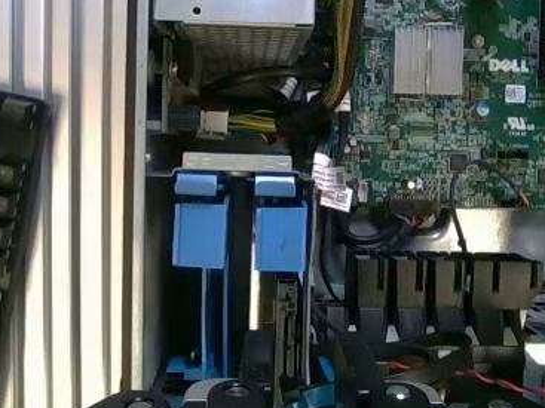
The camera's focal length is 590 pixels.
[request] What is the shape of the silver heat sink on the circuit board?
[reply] The heat sink is roughly rectangular when viewed from above.
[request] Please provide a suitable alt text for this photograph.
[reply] An overhead view of the inside of an open computer chassis with a green circuit board and blue plastic parts.
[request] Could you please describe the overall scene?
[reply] The photograph looks down into an open computer chassis containing a green circuit board, bundled cables and blue plastic components. A ridged, pale surface lies to the left of the chassis, with part of a dark object at the edge. Parts of what appears to be a gripper are visible along the bottom.
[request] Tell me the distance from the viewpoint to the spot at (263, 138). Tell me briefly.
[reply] 31.8 cm, roughly.
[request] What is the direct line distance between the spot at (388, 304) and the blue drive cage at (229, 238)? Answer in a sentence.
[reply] I get 10.7 cm.
